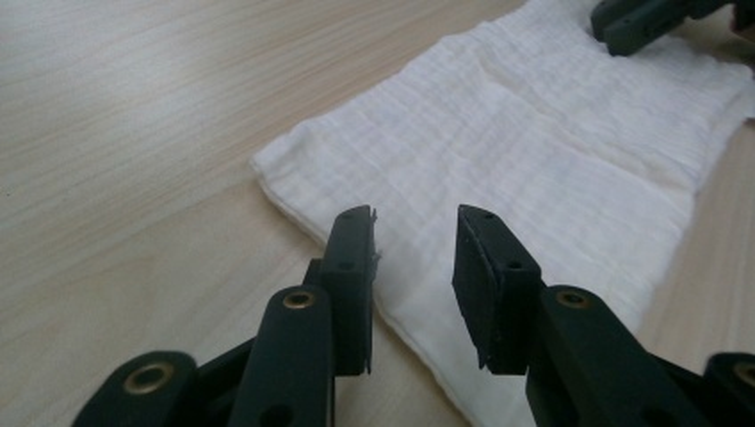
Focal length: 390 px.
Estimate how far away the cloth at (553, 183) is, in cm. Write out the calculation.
True span: about 16.2 cm
Opposite edges: (432, 48), (652, 293)
Apparent span = sqrt((652 - 432)^2 + (293 - 48)^2) = 329 px
Distance = focal length * true span / apparent span = 390 * 16.2 / 329 = 19.2 cm
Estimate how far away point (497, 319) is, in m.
0.068
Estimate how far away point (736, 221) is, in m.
0.180
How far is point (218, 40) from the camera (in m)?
0.199
